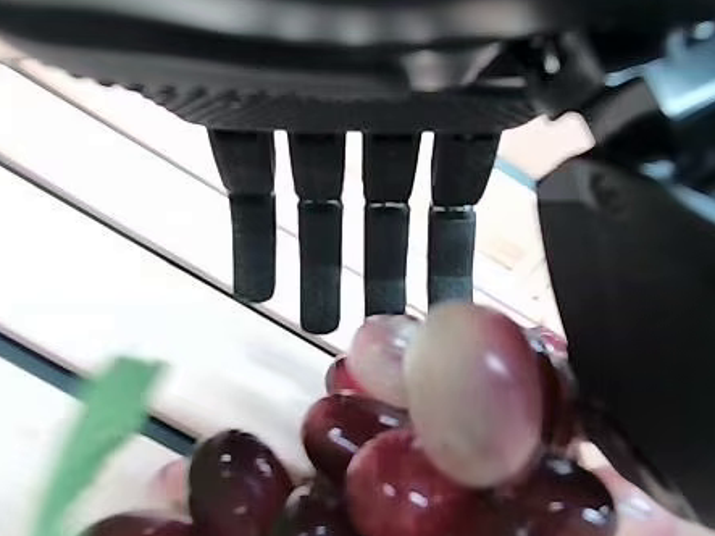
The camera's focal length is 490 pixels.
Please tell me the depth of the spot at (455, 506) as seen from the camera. 0.077 metres
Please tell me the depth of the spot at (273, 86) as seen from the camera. 0.062 metres
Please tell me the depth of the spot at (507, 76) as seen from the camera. 0.065 metres
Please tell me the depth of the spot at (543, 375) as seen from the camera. 0.078 metres
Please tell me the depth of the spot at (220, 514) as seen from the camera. 0.089 metres
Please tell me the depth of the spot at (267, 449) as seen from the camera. 0.102 metres
